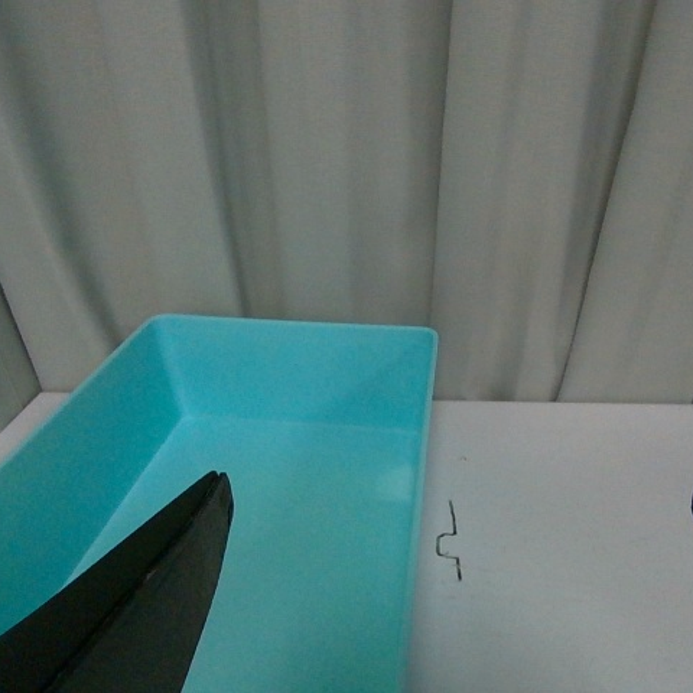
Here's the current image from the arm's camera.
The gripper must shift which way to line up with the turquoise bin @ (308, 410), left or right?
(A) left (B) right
A
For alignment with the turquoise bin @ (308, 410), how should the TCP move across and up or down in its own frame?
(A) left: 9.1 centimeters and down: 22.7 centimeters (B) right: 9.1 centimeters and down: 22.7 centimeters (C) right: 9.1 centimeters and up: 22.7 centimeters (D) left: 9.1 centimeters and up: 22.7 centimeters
A
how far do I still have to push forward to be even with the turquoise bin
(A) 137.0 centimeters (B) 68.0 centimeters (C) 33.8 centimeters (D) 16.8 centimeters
C
